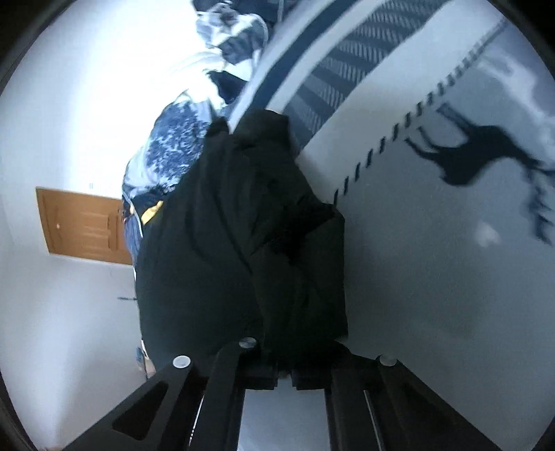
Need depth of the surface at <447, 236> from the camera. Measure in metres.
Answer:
0.086
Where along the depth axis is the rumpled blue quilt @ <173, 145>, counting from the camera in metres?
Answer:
0.579
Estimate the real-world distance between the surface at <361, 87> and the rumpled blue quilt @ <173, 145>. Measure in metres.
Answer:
0.635
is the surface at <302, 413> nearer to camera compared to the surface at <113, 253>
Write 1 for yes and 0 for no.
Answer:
1
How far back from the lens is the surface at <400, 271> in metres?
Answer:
0.107
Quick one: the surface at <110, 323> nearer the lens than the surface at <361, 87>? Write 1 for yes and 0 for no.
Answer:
0
